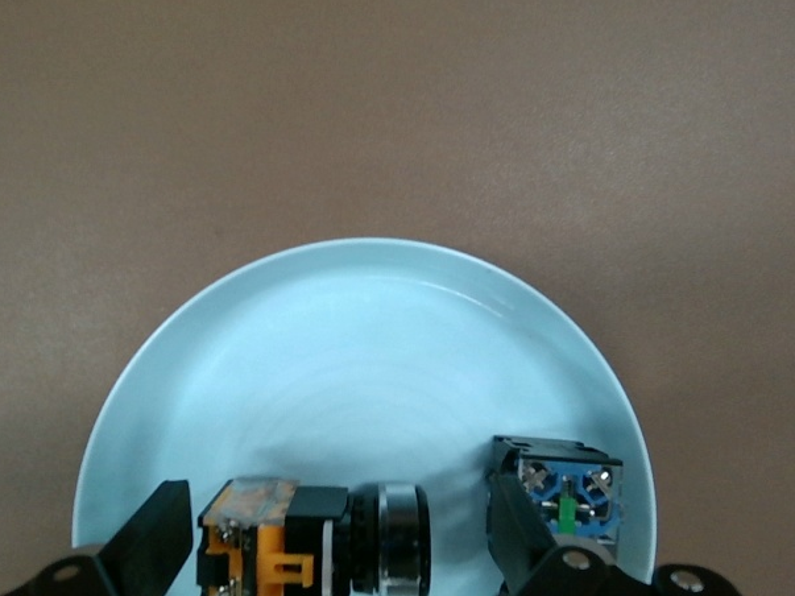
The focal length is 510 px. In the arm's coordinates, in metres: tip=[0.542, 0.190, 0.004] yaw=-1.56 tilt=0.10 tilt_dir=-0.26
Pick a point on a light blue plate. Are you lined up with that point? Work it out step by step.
Light blue plate: at (344, 361)
Spot straight below the gripper: (345, 488)
Offset right in the picture ≈ 0.000 m
Offset up in the picture ≈ 0.040 m
Picture right, in the arm's axes = (cos(yaw), sin(yaw)) = (cos(-1.56), sin(-1.56)) = (0.011, -1.000)
Picture up, in the arm's axes = (-sin(yaw), cos(yaw)) = (1.000, 0.011)
Move = offset right · picture right + offset up · picture up = 0.000 · (0.011, -1.000) + 0.040 · (1.000, 0.011) = (0.040, 0.000) m
New position = tip + move = (0.542, 0.190) + (0.040, 0.000) = (0.582, 0.190) m
Length of the move = √(0.040² + 0.000²) = 0.040 m
Lined up (within 0.02 m)? 0.040 ≥ 0.02, so no
